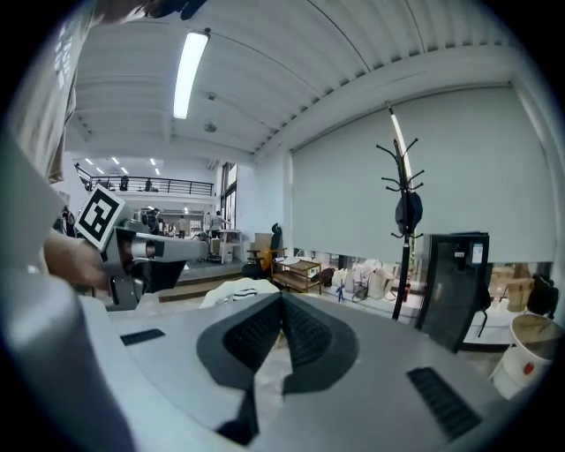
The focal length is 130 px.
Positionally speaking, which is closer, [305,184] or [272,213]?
[305,184]

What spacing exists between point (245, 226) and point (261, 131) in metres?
2.250

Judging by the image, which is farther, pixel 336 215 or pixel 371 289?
pixel 336 215

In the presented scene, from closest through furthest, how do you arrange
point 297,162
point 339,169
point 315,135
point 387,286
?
point 387,286 → point 339,169 → point 315,135 → point 297,162

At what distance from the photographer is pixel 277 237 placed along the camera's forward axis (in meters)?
2.244

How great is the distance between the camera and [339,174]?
1.634m

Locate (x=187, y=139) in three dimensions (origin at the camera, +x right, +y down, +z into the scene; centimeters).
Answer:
(-196.1, -178.8, 206.7)

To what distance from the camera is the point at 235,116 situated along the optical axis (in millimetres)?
1753

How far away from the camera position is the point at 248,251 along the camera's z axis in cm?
237.6

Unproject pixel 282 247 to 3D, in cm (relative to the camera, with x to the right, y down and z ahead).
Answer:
(-2.3, 34.7, 222.7)

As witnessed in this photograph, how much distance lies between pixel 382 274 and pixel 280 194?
1902mm

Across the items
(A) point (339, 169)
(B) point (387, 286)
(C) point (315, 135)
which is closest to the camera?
(B) point (387, 286)

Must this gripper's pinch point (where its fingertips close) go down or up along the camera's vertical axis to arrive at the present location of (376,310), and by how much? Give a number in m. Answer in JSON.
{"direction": "down", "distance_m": 0.785}

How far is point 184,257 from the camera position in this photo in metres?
0.157

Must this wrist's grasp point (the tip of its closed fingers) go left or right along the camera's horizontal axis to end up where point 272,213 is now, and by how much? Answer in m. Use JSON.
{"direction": "left", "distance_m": 0.217}

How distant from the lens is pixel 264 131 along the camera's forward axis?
7.192ft

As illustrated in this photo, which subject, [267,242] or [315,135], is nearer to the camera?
[315,135]

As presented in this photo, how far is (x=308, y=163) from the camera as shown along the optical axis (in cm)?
205.3

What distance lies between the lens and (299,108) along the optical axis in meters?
1.644

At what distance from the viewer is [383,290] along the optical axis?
1.054 meters

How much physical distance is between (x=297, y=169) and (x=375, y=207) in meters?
1.474

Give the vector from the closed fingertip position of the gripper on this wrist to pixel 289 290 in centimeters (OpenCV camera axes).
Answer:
(8.2, 93.0, 186.4)

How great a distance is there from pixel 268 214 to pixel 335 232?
1346 millimetres

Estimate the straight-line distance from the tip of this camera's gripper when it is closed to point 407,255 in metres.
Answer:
1.031

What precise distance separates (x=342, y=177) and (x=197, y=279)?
2892mm

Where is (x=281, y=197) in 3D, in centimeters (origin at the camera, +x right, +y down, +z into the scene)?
(-5.4, -51.7, 228.3)

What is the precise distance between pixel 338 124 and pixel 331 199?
112.9 cm
